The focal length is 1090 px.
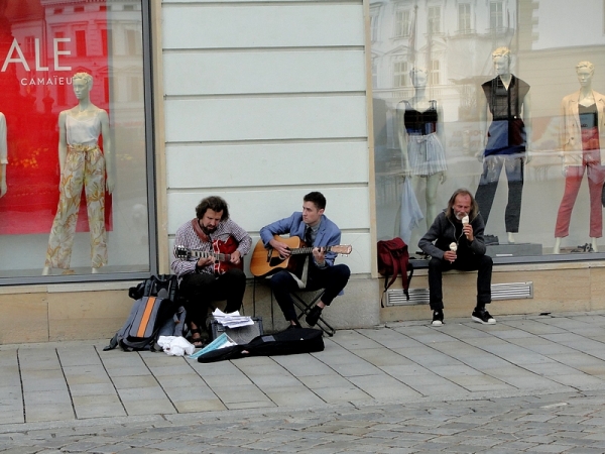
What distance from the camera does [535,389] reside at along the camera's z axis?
7418 millimetres

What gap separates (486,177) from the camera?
36.9 feet

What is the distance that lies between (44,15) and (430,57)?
3.82m

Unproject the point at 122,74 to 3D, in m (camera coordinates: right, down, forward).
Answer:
(-1.66, -1.41, 10.09)

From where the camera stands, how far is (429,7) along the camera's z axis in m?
11.0

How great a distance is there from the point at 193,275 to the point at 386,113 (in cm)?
284

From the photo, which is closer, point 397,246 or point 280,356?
point 280,356

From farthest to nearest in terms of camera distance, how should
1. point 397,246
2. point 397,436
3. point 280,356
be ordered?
point 397,246
point 280,356
point 397,436

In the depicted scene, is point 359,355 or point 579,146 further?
point 579,146

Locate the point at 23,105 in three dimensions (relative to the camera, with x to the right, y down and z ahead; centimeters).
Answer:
(-256, -112, 1002)

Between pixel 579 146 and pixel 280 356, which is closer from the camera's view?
pixel 280 356

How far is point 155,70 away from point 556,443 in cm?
537

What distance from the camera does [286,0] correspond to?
387 inches

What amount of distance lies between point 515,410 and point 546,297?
3.93 m

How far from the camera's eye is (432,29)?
36.3 ft

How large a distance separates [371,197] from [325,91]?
106 centimetres

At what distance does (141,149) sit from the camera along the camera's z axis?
1014 centimetres

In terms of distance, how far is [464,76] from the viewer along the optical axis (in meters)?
11.2

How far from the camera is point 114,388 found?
303 inches

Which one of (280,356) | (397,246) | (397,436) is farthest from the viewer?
(397,246)

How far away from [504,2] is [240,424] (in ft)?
20.4

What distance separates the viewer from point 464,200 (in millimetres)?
10133

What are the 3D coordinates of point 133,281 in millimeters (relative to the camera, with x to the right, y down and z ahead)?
(-1522, 495, 9836)
